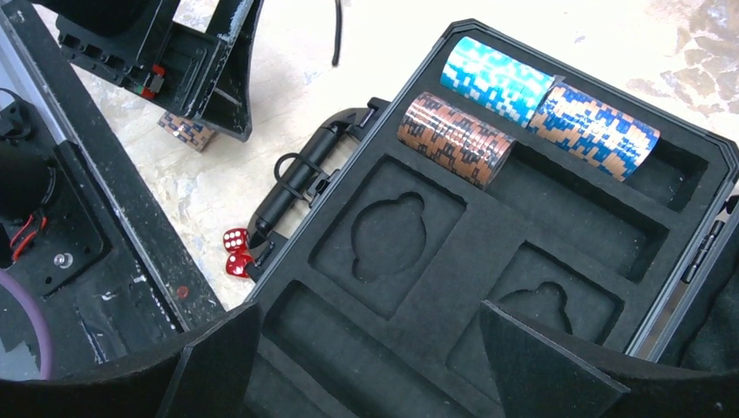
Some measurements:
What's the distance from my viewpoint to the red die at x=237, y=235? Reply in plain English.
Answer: Along the camera's viewing axis, the red die at x=237, y=235 is 29.9 cm out.
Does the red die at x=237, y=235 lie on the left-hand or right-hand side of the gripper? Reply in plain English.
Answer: To line up with the red die at x=237, y=235, the gripper must shift left.
